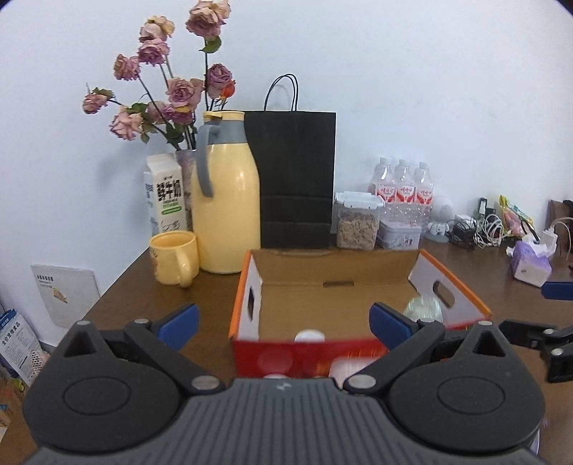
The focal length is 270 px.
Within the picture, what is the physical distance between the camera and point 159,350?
7.2cm

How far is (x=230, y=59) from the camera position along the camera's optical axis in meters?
0.59

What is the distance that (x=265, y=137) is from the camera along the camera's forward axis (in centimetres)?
58.0

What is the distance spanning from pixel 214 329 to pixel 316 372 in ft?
0.55

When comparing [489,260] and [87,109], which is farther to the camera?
[489,260]

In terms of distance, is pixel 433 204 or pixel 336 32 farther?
pixel 433 204

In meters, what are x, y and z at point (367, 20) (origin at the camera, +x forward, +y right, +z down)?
(0.542, 0.238, -0.622)

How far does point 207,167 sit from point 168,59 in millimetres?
465

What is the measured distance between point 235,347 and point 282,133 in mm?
480

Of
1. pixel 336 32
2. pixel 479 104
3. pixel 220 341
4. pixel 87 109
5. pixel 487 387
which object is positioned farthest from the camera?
pixel 479 104

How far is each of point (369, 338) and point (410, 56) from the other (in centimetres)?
77.0

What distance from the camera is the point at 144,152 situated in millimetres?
671

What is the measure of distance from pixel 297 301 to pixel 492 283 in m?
0.45

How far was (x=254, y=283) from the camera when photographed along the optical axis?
0.41 m

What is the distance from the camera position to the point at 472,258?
593mm

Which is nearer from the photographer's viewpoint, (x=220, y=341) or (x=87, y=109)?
(x=220, y=341)

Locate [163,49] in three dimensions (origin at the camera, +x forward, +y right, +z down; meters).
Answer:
(0.368, -0.225, -0.355)

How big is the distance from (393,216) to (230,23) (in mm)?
711

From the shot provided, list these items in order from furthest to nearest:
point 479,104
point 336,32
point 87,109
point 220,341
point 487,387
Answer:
1. point 479,104
2. point 336,32
3. point 87,109
4. point 220,341
5. point 487,387

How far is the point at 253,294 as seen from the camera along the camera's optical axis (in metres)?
0.39

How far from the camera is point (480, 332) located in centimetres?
7.3

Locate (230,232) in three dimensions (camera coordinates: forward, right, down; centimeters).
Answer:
(49.3, -10.0, -1.3)

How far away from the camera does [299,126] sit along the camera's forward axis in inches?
22.18
